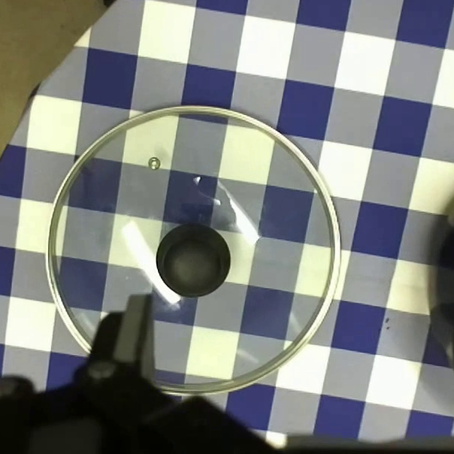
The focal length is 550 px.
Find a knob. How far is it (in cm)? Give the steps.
Position in the image: (192, 259)
Edge pixels: (167, 233), (220, 286)
Size in the image = √((220 − 167)² + (286 − 233)²) = 75 px
Physical size ≈ 5.9 cm
Distance from the camera = focal length × physical size ÷ size in the image = 550 × 5.9 ÷ 75 = 43.3 cm
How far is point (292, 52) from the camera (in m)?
0.44
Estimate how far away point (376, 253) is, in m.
0.47
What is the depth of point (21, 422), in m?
0.10
